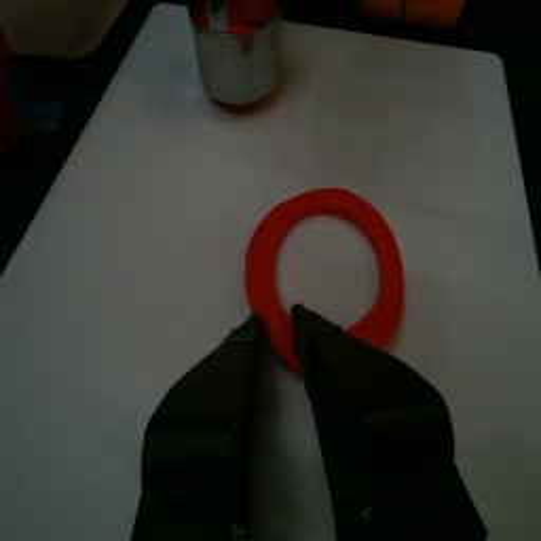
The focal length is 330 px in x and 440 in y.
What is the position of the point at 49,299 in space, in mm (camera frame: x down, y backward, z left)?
(10, -153, 103)

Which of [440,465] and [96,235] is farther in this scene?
[96,235]

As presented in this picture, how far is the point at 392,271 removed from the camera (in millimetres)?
151

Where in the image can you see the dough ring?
[389, 265]

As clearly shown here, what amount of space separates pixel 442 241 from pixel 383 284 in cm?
4.1

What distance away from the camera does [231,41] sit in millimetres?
170

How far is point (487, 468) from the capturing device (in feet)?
0.409

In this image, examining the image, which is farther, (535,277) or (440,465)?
(535,277)

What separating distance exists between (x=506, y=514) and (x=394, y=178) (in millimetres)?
122

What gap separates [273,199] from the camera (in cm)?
17.4

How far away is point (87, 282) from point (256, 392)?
0.303 feet

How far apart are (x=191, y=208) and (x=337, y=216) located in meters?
0.075

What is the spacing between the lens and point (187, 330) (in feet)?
0.477

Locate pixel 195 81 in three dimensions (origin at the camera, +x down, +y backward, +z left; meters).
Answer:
(-0.092, -0.213, 0.049)

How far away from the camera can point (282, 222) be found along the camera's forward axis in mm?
162

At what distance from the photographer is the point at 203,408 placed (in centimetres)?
7.7

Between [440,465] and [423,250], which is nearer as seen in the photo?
[440,465]

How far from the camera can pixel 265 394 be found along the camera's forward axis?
135 millimetres
